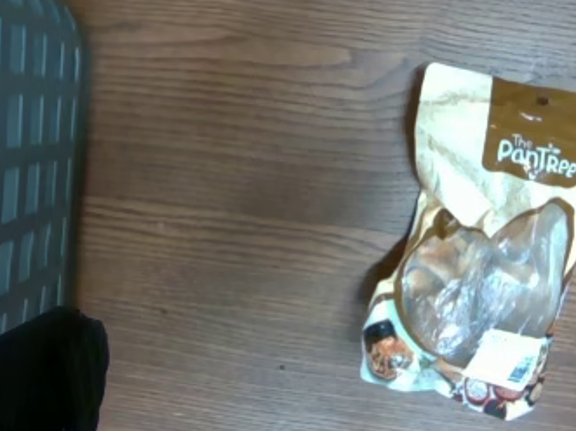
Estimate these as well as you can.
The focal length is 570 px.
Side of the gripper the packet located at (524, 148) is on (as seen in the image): right
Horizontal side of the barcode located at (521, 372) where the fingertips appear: left
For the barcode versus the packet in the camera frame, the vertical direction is down.
